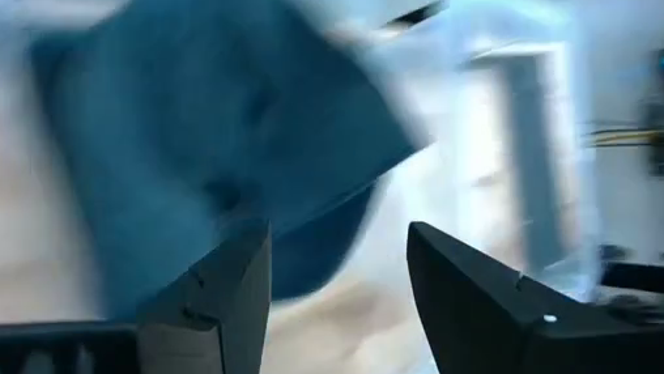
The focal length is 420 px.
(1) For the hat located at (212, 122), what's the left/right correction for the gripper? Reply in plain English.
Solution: The left-right offset of the hat located at (212, 122) with respect to the end effector is 6.4 centimeters to the left.
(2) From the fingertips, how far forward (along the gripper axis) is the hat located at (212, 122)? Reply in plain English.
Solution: For the fingertips to be even with the hat located at (212, 122), the arm must advance 13.7 centimeters.
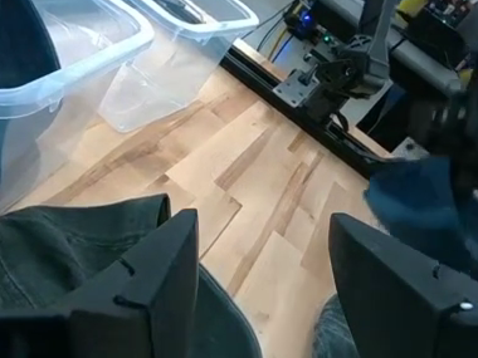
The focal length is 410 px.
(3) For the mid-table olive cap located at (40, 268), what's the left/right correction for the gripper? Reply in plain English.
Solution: The left-right offset of the mid-table olive cap located at (40, 268) with respect to the end effector is 14.3 centimeters to the left.
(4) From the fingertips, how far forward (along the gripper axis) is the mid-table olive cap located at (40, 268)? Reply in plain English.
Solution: For the fingertips to be even with the mid-table olive cap located at (40, 268), the arm must advance 14.0 centimeters.
